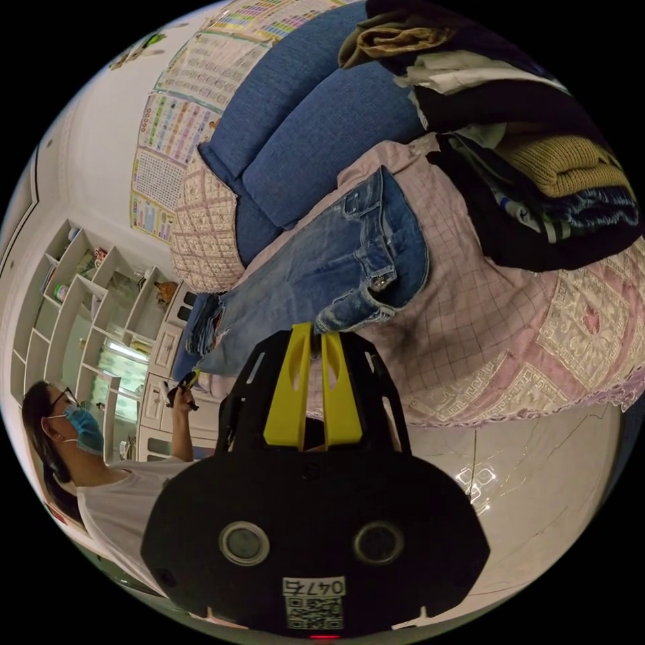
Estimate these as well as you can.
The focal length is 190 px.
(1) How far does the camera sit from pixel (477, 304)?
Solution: 214 millimetres
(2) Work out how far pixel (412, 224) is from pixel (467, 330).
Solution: 239 millimetres
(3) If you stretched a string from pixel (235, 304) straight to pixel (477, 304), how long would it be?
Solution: 1235 millimetres
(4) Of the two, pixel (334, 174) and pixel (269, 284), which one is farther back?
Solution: pixel (269, 284)
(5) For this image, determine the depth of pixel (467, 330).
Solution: 214 millimetres
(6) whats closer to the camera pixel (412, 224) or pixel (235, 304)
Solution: pixel (412, 224)
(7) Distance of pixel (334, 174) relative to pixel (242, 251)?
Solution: 727 millimetres
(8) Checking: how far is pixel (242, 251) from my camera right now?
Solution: 1044 millimetres
